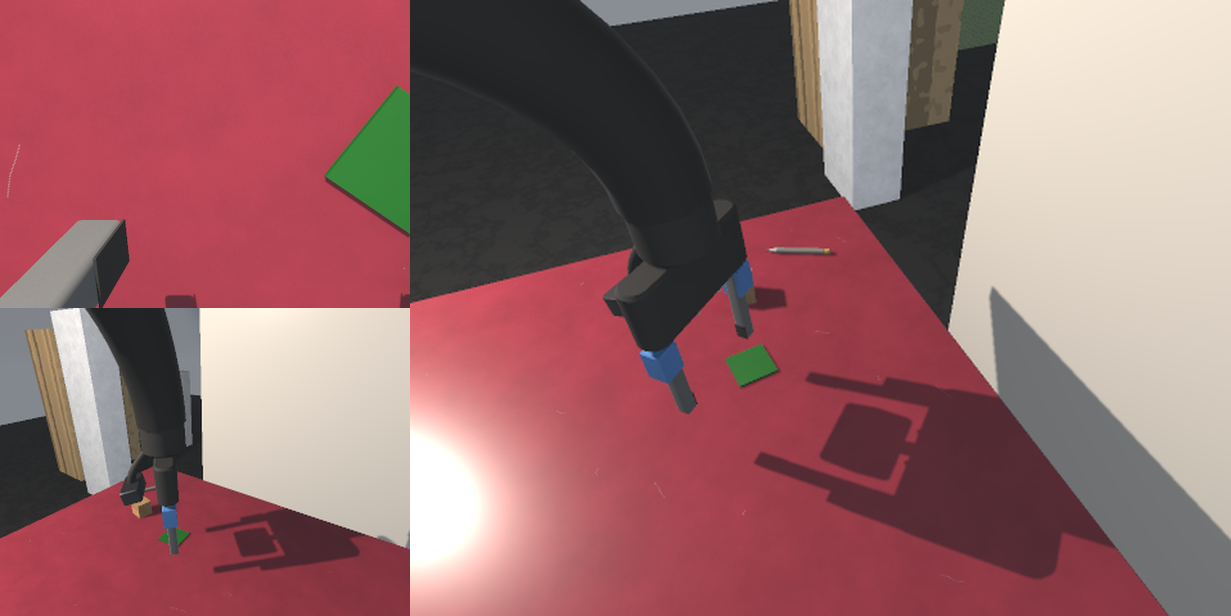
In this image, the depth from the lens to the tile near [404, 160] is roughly 5.5 in.
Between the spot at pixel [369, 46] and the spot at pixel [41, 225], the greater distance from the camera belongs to the spot at pixel [41, 225].
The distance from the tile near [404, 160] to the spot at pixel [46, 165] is 6.3 in.
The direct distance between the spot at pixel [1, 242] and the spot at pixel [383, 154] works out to 7.2 in.
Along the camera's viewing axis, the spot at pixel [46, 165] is 6.6 in out.
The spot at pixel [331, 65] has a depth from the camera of 5.3 in.
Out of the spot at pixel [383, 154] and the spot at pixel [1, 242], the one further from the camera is the spot at pixel [1, 242].
